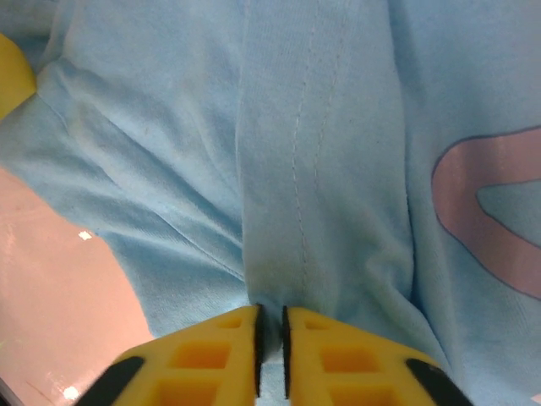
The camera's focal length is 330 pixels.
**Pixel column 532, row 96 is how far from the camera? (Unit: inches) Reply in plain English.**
Along the camera's viewing axis, pixel column 532, row 96 is 3.1 inches out.

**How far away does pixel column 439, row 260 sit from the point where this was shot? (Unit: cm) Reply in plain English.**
From where the picture was taken, pixel column 439, row 260 is about 9.0 centimeters away.

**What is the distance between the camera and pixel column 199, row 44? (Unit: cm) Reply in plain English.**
The estimated depth of pixel column 199, row 44 from the camera is 9.7 centimeters.

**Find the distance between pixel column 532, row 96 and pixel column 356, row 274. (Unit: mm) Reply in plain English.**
Pixel column 532, row 96 and pixel column 356, row 274 are 61 millimeters apart.

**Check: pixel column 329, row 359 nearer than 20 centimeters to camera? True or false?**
true

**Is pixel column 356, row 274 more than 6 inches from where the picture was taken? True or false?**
false

